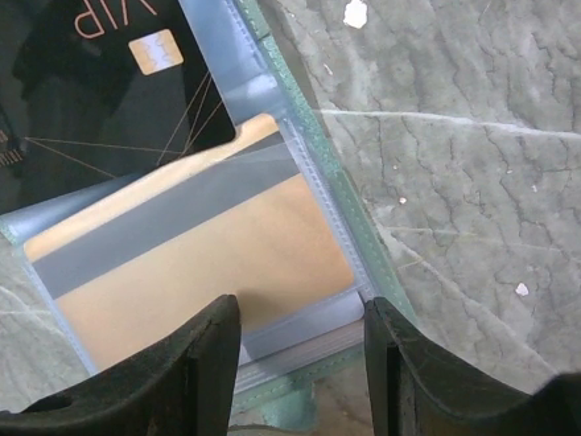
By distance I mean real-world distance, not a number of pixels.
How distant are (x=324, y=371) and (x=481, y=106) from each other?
9.4 centimetres

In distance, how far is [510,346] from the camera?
164mm

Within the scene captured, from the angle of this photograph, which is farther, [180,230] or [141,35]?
[180,230]

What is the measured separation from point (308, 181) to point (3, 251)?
0.353ft

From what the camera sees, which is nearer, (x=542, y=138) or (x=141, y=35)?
(x=141, y=35)

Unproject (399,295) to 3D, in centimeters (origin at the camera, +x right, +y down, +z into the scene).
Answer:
(3.5, 2.5, 16.4)

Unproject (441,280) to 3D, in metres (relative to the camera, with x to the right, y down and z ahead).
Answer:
(0.048, 0.020, 0.162)

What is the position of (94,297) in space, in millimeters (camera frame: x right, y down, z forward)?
(-58, 24, 157)

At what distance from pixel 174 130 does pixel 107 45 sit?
0.084 feet

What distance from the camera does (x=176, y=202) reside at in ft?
0.487

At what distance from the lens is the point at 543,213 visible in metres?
0.153

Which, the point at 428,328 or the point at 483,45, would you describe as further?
the point at 428,328

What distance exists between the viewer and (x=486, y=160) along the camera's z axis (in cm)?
15.2

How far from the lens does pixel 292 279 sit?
14.8 cm

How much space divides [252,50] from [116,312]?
0.281ft

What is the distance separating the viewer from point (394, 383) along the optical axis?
0.103m

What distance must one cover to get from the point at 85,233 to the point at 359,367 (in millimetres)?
96

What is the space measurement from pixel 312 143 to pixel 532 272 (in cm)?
8.0

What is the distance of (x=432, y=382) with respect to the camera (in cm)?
8.1

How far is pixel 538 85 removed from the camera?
14.6 cm

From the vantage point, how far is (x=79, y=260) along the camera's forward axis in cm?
15.6
